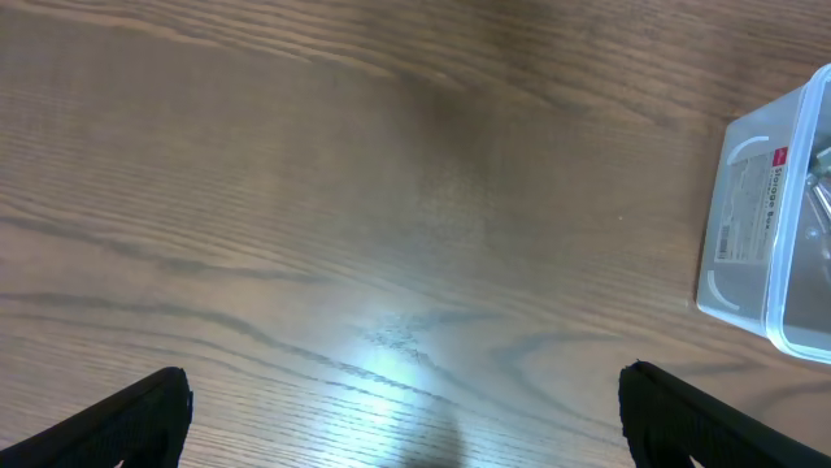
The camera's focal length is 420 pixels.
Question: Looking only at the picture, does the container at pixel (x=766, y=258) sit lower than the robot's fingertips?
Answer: no

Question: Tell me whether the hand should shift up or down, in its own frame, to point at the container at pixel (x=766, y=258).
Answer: down

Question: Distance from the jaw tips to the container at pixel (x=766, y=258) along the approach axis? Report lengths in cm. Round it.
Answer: 16 centimetres

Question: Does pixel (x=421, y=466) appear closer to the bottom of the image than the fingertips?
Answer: yes

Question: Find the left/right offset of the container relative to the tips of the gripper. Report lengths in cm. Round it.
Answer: right: 22 centimetres

